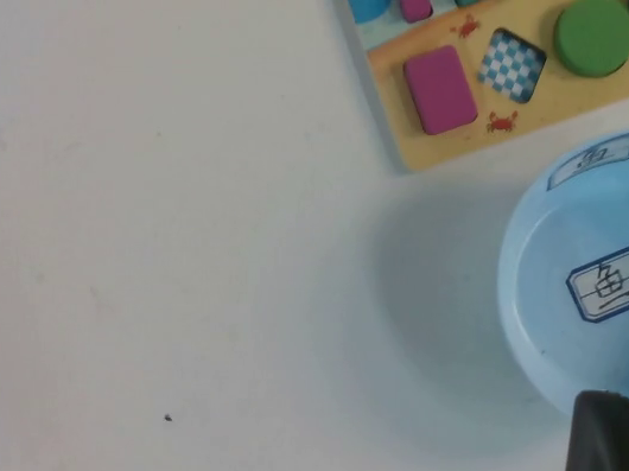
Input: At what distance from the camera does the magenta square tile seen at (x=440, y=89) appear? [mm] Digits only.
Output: 310
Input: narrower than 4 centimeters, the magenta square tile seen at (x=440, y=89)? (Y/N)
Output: Y.
